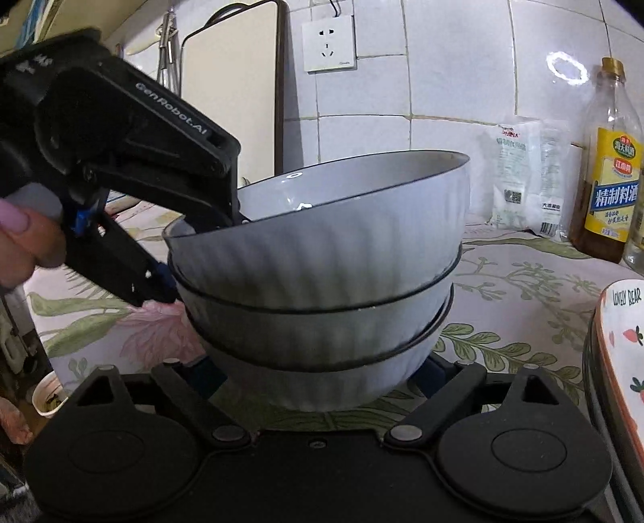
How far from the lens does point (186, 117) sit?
9.2cm

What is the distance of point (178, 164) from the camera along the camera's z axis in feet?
0.319

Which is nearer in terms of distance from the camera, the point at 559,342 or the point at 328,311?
the point at 328,311

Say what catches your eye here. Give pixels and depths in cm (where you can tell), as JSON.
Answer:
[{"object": "white tiled wall", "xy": [443, 81], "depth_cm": 31.6}, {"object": "socket", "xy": [329, 44], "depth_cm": 35.7}, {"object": "floral tablecloth", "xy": [523, 290], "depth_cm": 20.9}, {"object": "oil bottle", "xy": [610, 177]}, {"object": "top bowl", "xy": [342, 241], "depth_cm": 6.6}, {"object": "white packet", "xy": [523, 177], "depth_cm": 28.4}]

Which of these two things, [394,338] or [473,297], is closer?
[394,338]

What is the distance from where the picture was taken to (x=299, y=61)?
0.399 metres

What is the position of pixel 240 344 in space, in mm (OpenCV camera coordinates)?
(-22, 19, 84)

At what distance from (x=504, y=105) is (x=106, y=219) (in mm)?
441

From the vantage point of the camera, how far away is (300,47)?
15.04 inches

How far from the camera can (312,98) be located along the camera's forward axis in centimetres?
42.7

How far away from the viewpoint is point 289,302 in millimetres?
73

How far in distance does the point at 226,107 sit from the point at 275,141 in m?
0.137

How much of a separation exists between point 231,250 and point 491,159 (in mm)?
376

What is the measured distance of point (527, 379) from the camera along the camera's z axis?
70mm

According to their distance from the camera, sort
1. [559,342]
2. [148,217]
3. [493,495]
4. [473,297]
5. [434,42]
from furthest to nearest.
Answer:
[148,217] > [434,42] > [473,297] > [559,342] > [493,495]

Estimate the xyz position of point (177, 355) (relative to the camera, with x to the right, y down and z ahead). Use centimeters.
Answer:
(-8.9, 4.9, 17.2)

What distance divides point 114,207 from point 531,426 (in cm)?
68.0

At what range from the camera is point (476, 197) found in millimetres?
371
